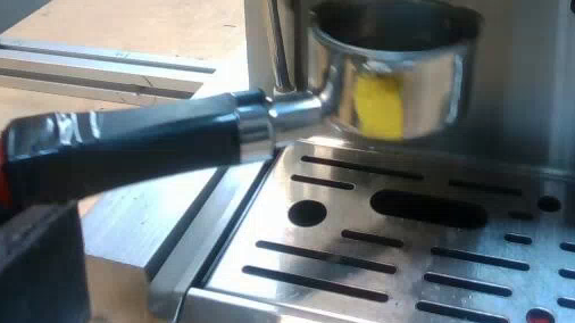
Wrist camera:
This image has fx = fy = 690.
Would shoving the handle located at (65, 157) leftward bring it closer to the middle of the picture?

no

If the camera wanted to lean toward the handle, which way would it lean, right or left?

left

